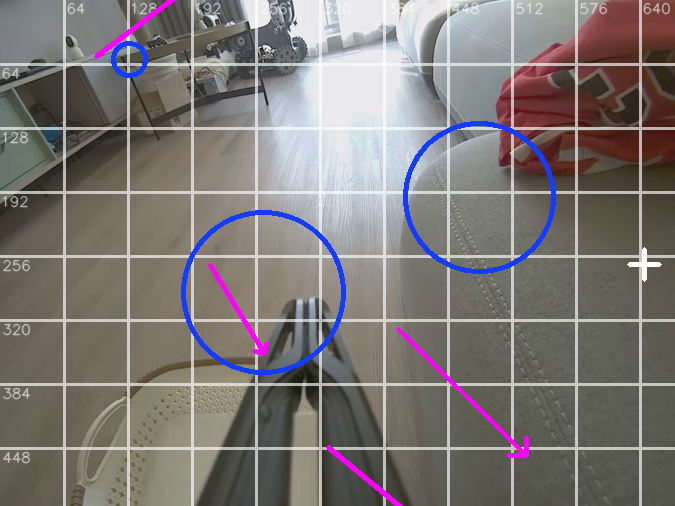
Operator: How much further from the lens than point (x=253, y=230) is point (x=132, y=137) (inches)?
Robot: 49.3
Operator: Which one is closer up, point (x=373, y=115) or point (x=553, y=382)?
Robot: point (x=553, y=382)
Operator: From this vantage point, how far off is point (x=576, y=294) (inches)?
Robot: 9.8
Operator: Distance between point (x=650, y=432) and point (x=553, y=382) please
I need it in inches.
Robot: 1.9
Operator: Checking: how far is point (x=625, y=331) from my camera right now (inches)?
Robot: 8.6
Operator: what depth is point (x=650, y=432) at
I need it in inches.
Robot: 7.1
